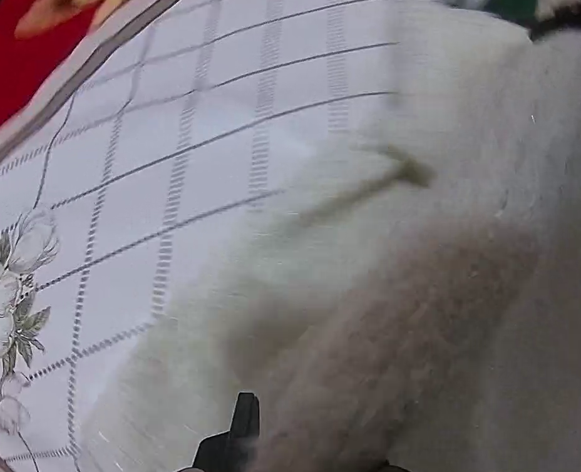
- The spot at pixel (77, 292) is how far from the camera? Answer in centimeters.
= 20.8
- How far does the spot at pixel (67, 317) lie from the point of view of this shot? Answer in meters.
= 0.203
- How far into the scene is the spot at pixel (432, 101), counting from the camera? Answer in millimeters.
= 257
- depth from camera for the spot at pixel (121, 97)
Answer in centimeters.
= 26.0
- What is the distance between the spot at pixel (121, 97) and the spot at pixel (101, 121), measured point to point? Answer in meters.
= 0.025
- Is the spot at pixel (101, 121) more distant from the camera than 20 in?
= No
